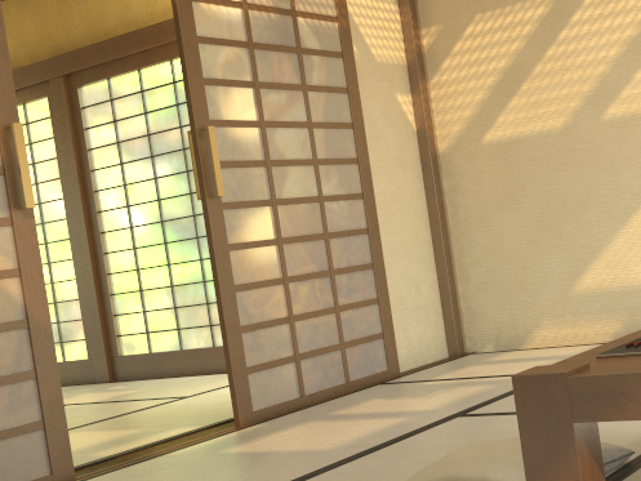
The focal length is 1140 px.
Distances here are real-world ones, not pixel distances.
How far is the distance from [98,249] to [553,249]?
3.49 metres

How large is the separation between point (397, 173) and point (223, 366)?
2.07 m

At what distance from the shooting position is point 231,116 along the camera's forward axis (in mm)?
5097

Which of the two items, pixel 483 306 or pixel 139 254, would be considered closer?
pixel 483 306

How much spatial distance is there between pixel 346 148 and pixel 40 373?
2293 mm

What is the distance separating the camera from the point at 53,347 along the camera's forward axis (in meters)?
4.10

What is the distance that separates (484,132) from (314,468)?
327 centimetres

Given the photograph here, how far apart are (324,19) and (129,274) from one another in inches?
119

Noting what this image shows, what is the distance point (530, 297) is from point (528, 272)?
0.14 metres

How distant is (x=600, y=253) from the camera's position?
6111 millimetres

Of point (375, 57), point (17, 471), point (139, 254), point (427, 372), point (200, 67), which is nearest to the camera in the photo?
point (17, 471)

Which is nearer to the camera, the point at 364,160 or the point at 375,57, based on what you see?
the point at 364,160

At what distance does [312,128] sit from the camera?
18.3 feet

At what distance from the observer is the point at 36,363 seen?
13.2 ft

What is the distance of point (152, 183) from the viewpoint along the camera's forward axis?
26.0ft

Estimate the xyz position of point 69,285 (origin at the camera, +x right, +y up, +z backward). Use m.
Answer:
(-1.86, -0.34, -8.50)

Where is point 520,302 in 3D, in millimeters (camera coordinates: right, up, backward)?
(1124, -349, -6401)

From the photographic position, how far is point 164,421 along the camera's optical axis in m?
5.46

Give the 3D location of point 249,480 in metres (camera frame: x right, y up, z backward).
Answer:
(-0.22, -0.76, -3.59)

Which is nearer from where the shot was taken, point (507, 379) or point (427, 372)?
point (507, 379)

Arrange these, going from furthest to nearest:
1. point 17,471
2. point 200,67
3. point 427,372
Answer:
point 427,372
point 200,67
point 17,471

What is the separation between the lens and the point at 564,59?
6.16 m

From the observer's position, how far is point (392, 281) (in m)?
6.19
